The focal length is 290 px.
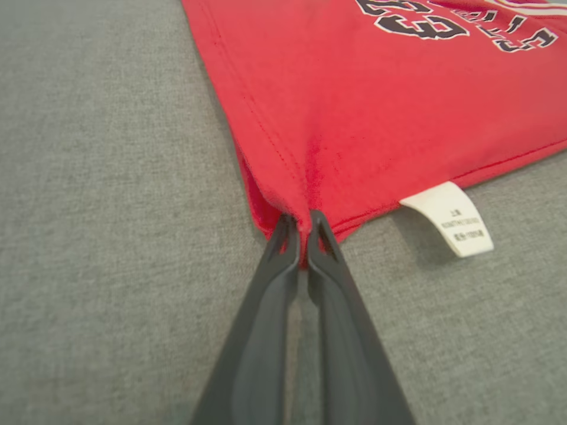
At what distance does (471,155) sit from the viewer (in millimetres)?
128

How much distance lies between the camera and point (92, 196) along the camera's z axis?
0.105 metres

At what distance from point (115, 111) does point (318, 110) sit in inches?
3.67

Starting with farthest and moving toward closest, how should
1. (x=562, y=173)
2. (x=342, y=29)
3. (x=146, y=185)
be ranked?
(x=342, y=29)
(x=562, y=173)
(x=146, y=185)

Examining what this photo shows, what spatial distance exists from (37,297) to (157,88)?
10.2cm

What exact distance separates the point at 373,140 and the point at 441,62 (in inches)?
3.74

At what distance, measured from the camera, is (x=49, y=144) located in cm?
11.6

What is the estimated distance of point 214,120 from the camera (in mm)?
131

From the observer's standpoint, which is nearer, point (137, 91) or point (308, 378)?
point (308, 378)

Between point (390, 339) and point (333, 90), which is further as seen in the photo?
point (333, 90)

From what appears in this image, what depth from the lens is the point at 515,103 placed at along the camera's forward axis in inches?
6.05

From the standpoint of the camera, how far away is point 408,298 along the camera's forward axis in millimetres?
97

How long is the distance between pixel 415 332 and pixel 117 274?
0.097m

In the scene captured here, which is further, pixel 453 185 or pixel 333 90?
pixel 333 90

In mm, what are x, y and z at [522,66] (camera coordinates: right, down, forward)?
(159, -97, 177)

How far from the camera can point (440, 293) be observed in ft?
0.324

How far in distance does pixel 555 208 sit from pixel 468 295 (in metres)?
0.071

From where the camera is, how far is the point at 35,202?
4.01 inches

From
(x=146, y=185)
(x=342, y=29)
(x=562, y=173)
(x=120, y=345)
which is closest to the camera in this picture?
(x=120, y=345)

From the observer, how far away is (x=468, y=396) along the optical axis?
3.33 inches

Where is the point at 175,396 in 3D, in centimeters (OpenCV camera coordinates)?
(-2.9, 5.0, 7.8)

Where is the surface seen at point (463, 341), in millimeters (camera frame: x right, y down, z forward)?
(59, 42, 92)

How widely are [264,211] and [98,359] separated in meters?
0.066
